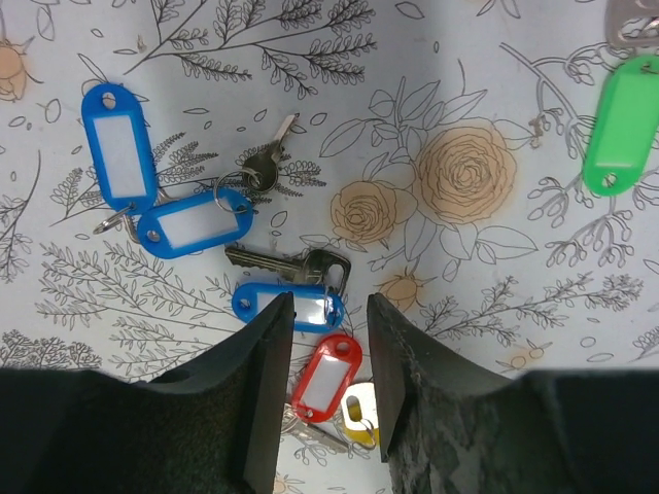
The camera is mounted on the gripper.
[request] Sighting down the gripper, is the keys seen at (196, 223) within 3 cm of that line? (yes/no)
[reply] no
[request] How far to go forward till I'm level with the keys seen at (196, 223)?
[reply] 3.0 cm
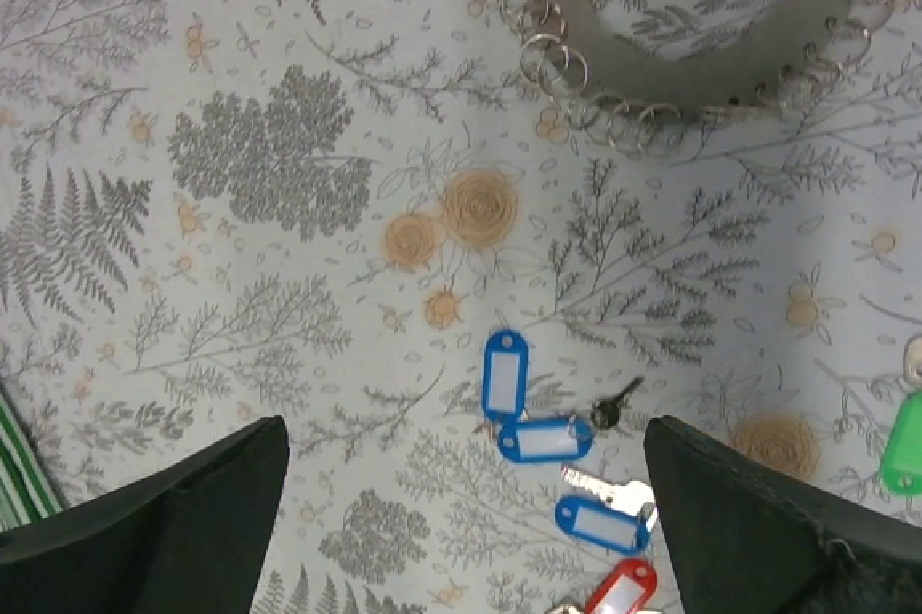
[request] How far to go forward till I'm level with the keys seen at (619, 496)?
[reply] 6.6 cm
